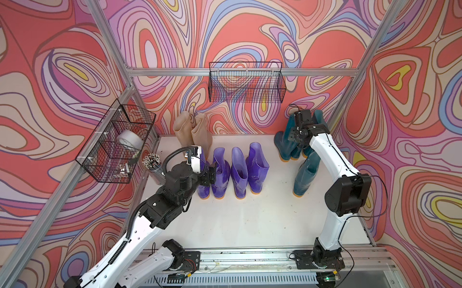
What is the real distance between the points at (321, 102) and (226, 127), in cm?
62.4
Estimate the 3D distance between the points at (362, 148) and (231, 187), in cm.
71.1
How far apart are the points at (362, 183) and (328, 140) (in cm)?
15.9
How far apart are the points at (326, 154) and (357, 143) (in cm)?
52.1
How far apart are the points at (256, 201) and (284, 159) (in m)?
0.32
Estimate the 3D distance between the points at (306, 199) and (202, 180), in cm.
62.2
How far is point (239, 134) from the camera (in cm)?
126.4
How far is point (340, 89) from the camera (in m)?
1.02
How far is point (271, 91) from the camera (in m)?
1.03
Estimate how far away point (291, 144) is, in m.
0.95
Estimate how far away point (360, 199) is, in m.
0.52
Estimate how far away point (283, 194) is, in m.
0.95
